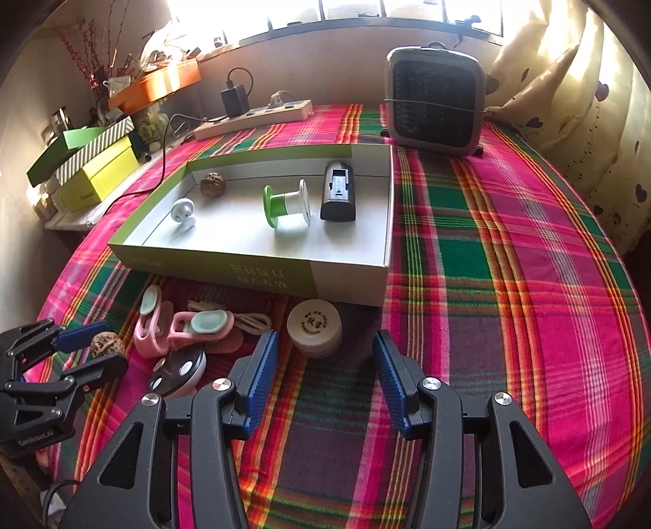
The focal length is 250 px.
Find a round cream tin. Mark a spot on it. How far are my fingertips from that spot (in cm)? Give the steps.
Where the fingertips would meet: at (325, 342), depth ≈ 12.9 cm
Round cream tin: at (314, 328), depth ≈ 11.8 cm
Ahead = object depth - fingertip depth = 11.8 - 12.9 = -1.1 cm
Right of the fingertips ≈ -0.5 cm
Down from the fingertips ≈ -1.0 cm
Straight-line distance = sqrt(ahead^2 + right^2 + down^2) = sqrt((-1.1)^2 + (-0.5)^2 + (-1.0)^2) = 1.6 cm
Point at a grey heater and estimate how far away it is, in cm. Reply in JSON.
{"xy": [435, 107], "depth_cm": 20.8}
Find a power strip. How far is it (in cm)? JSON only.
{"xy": [254, 115], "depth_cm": 39.7}
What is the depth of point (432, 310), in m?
0.134
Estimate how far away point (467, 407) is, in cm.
6.6
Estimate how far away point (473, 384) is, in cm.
10.3
